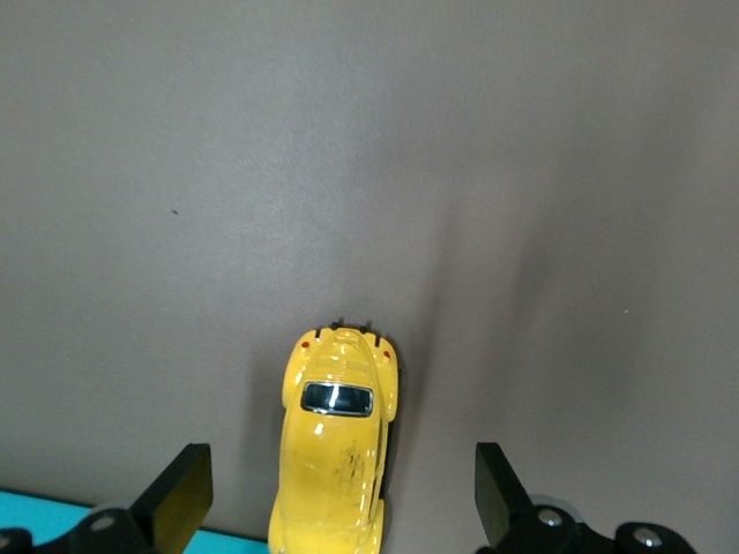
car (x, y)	column 335, row 450
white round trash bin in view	No
